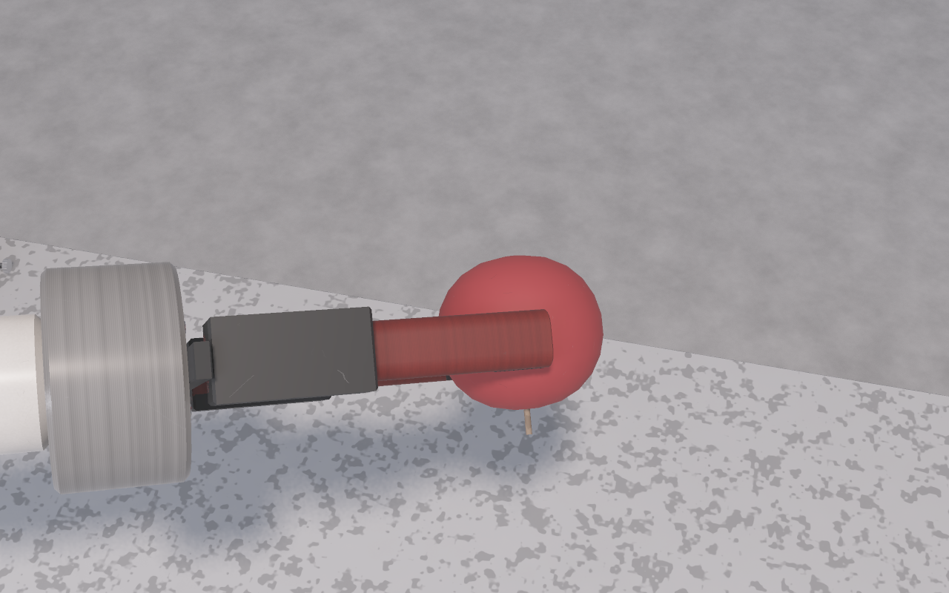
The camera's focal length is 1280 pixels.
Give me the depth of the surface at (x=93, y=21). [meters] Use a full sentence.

Seen from the camera, the surface at (x=93, y=21) lies at a depth of 2.13 m.

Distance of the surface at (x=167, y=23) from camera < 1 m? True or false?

False

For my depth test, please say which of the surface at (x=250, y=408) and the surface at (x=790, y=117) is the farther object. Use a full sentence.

Of the surface at (x=250, y=408) and the surface at (x=790, y=117), the one farther from the camera is the surface at (x=790, y=117).

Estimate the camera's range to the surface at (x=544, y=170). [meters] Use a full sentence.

In this image, the depth of the surface at (x=544, y=170) is roughly 1.88 m.

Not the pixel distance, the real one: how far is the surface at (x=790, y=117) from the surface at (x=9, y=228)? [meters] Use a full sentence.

The estimated distance from the surface at (x=9, y=228) to the surface at (x=790, y=117) is 1.16 m.

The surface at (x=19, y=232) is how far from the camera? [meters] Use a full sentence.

Looking through the camera, the surface at (x=19, y=232) is about 1.80 m away.

